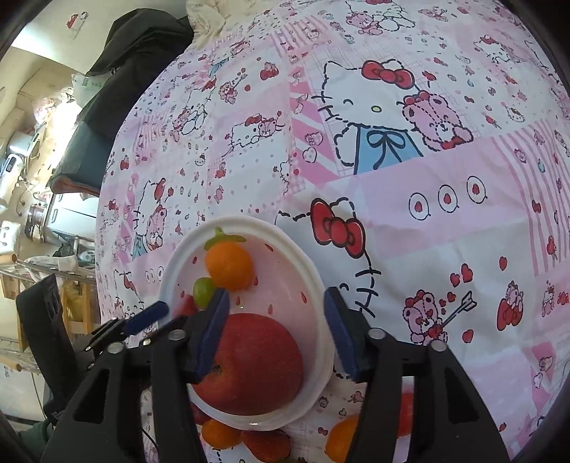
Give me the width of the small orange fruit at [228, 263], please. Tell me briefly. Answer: Maybe 1.5 inches.
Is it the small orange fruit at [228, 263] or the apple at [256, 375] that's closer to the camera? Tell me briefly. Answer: The apple.
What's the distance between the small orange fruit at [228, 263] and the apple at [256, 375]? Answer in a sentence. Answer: It comes to 3.5 inches.
